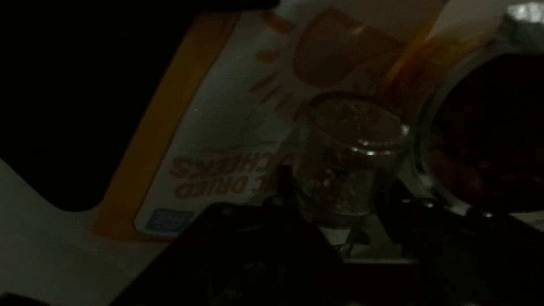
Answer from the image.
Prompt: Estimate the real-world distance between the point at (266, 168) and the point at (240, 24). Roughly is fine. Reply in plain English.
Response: Approximately 7 centimeters.

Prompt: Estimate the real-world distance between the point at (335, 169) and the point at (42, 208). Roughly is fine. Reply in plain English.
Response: Approximately 19 centimeters.

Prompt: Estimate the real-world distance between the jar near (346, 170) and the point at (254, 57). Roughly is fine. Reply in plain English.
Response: Approximately 6 centimeters.

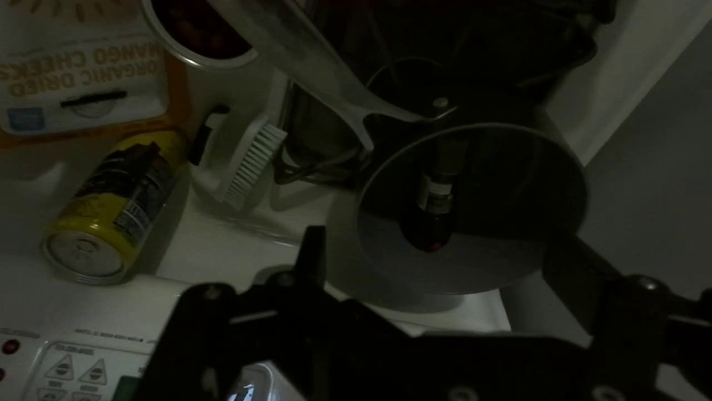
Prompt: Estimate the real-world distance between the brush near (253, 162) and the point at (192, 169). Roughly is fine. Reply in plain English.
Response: Approximately 7 centimeters.

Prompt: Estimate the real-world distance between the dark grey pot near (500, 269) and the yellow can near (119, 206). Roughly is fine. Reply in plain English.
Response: Approximately 31 centimeters.

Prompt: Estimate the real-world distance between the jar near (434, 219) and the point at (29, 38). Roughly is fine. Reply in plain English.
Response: Approximately 31 centimeters.

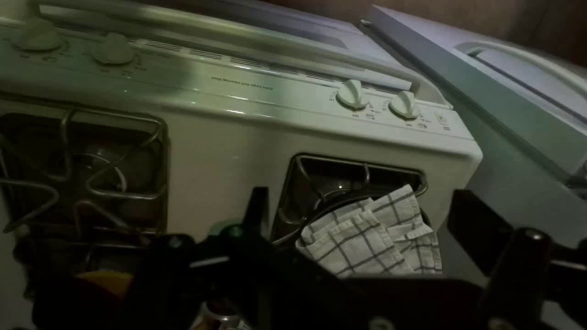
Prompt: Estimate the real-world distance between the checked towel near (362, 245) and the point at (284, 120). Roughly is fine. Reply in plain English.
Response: Approximately 19 centimeters.

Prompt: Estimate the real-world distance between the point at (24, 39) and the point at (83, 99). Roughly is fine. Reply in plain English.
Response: Approximately 10 centimeters.

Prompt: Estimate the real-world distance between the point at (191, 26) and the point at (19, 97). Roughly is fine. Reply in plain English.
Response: Approximately 23 centimeters.

